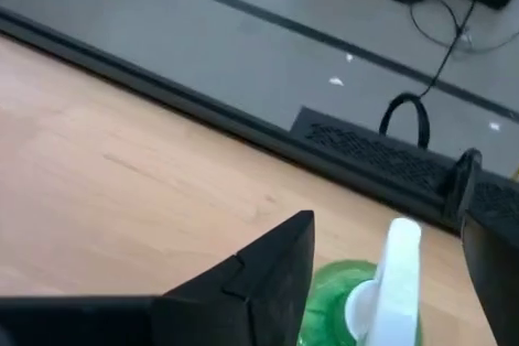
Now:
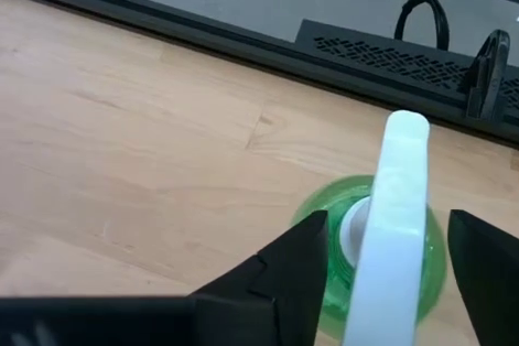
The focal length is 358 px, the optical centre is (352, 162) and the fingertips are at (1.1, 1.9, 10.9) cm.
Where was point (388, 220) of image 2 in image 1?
[392, 305]
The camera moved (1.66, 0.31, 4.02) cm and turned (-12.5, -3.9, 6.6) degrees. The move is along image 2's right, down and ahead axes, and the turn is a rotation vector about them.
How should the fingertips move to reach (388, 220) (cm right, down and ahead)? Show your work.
Same point in image 1: (392, 305)
Lens distortion: small
Without the rotation = (392, 305) rotated by (12.5, 3.9, -6.6) degrees = (425, 215)
Parallax in x = 425 - 388 = 37 px
Pixels from centre = 425 - 352 = 73 px
Depth = (focal length * move right - pixels from centre * move ahead) / parallax = (358 * 1.66 - 73 * 4.02) / 37 = (594.28 - 293.46) / 37 = 300.82 / 37 = 8.1 cm
Right of the camera = (x - centre x) * depth / focal length = (388 - 352) * 8.1 / 358 = 0.8 cm
Down from the camera = (y - centre y) * depth / focal length = (220 - 162) * 8.1 / 358 = 1.3 cm
From the fingertips = (right, down, depth) - fingertips = (0.8, 1.3, 8.1) - (1.1, 1.9, 10.9) = (-0.3, -0.6, -2.8) cm
Would closing now pinch that exact spot? maybe
